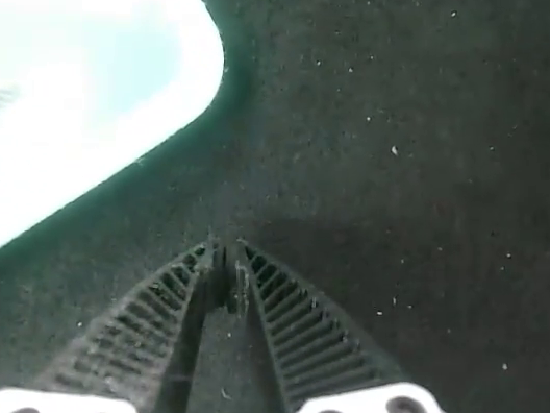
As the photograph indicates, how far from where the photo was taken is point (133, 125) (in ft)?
0.467

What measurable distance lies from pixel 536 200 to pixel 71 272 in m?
0.140

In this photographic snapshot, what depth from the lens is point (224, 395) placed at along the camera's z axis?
0.141 m

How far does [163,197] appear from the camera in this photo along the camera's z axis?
14.4cm

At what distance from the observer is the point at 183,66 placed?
0.143 metres

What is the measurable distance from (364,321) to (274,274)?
0.041 metres

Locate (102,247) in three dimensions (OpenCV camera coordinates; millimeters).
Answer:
(-52, 12, 143)

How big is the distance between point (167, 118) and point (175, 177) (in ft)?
0.060

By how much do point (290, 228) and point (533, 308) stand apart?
0.075 meters

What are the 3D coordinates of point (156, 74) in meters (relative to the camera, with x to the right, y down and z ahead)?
(-0.036, -0.041, 0.143)

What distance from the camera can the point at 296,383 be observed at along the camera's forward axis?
8.9 cm

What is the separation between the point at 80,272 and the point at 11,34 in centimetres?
7.8

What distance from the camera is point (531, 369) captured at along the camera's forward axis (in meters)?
0.142

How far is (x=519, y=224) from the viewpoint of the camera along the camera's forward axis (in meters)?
0.142

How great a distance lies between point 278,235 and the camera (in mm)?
143

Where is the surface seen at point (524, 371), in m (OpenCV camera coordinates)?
(0.072, 0.048, 0.142)

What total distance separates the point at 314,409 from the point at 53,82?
12.2 cm

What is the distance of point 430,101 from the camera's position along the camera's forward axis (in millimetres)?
144
